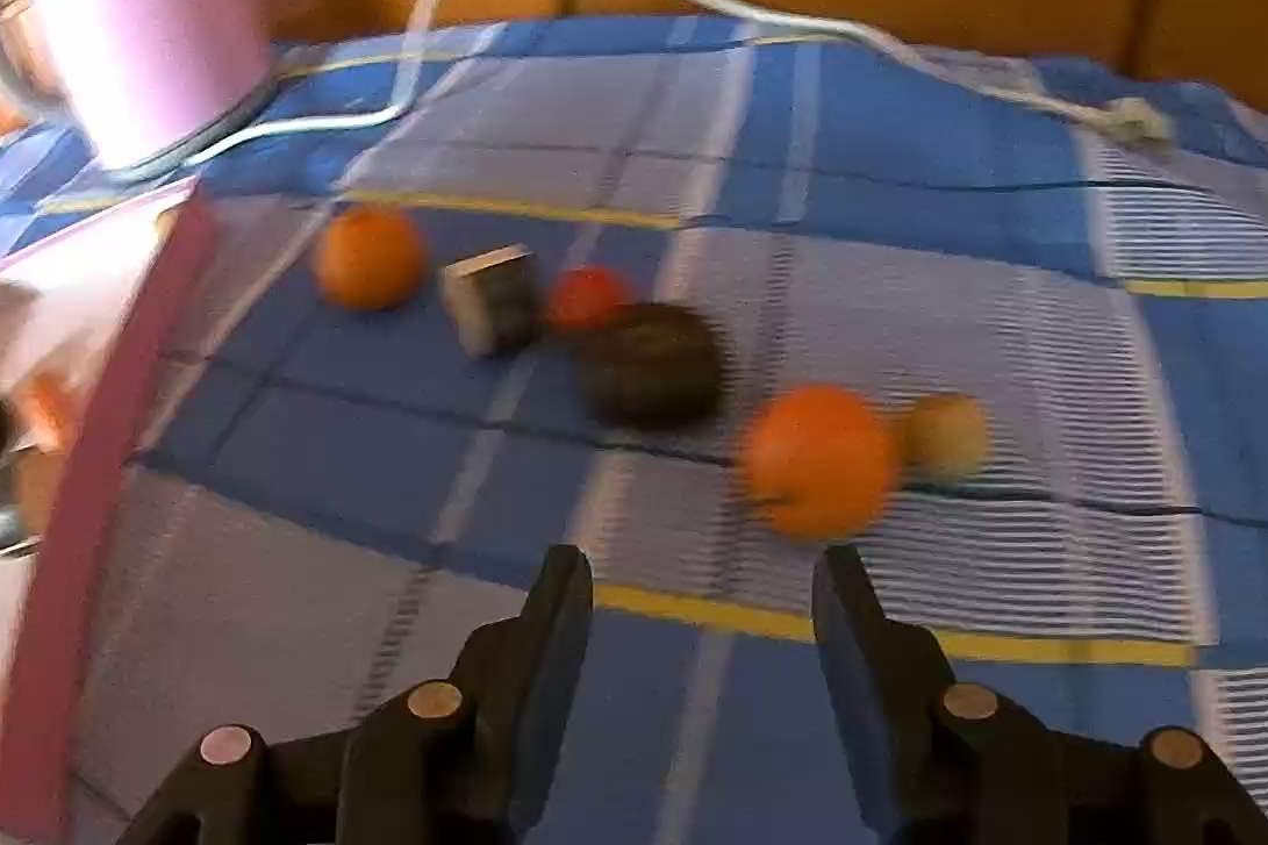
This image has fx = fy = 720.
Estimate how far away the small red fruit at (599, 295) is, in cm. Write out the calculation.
Real size ≈ 2.7 cm
Endpoints: (547, 302), (632, 291)
Size in pixels = √((632 − 547)² + (302 − 291)²) = 86 px
Depth = focal length × real size / size in pixels = 720 × 2.7 / 86 = 22.6 cm
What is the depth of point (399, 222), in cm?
24.3
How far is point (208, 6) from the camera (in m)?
0.32
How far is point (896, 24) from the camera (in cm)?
41.4
